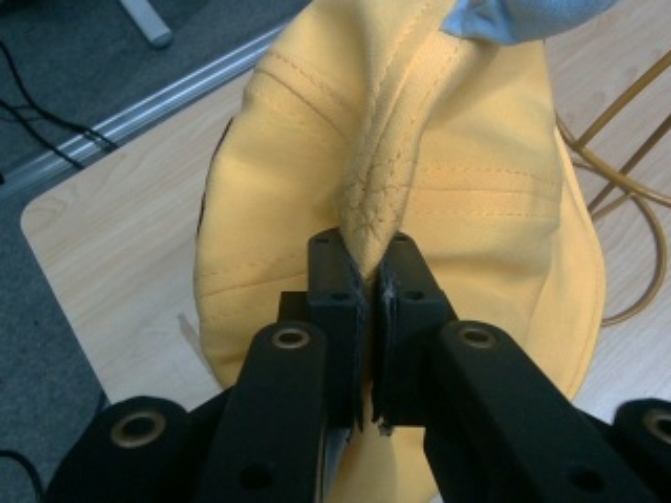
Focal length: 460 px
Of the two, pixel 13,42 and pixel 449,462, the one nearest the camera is pixel 449,462.
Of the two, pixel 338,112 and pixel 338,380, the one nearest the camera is pixel 338,380.
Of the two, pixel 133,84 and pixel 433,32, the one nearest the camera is pixel 433,32.
